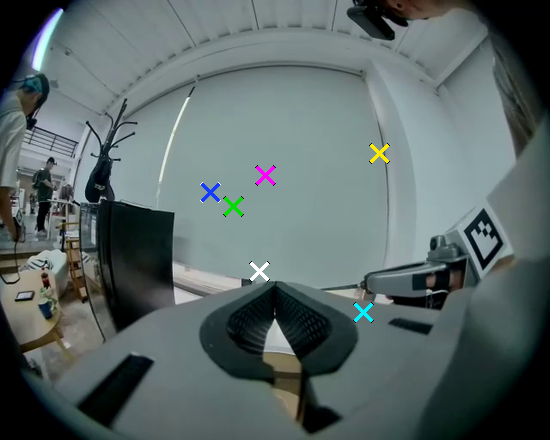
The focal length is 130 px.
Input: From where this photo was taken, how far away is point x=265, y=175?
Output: 79.0 cm.
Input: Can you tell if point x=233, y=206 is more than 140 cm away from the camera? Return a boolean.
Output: False
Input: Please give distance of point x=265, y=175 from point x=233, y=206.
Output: 28.5 cm.
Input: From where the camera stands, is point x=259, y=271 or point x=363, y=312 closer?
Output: Point x=363, y=312.
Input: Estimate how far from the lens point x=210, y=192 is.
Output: 82.1 cm.
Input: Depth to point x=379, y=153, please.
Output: 73.5 cm.
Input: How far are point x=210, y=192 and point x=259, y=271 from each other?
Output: 62.1 cm.
